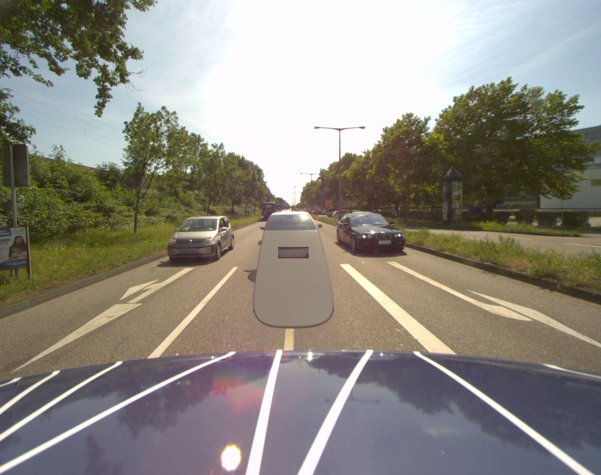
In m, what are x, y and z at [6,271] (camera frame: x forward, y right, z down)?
(5.12, -6.11, 0.72)

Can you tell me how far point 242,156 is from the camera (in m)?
41.0

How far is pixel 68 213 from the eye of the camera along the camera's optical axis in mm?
14573

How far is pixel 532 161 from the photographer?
26916 millimetres

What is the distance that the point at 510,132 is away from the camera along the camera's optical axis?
27015 mm

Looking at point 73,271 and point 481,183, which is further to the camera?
point 481,183

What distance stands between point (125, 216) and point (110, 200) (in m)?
1.61

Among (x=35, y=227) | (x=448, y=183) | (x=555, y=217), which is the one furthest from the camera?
(x=555, y=217)

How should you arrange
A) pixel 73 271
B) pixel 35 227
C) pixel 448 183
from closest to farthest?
pixel 73 271
pixel 35 227
pixel 448 183

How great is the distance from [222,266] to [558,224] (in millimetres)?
31698

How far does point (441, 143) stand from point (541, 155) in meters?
8.76

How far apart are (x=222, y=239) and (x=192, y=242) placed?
1140mm

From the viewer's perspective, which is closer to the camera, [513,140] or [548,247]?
[548,247]

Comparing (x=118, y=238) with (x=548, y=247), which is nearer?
(x=548, y=247)

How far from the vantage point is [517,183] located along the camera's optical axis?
2747cm

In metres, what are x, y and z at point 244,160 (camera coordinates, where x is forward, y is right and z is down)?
(41.19, -9.11, -12.25)

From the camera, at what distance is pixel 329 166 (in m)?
75.9

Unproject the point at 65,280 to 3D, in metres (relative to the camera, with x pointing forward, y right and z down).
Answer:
(5.91, -5.54, 1.00)

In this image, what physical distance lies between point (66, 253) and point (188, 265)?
4.89 meters

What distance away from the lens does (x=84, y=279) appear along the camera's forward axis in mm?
6171

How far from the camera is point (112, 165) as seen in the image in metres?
23.2

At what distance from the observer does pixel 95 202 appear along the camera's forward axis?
16.4 metres

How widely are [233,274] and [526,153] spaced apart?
1249 inches
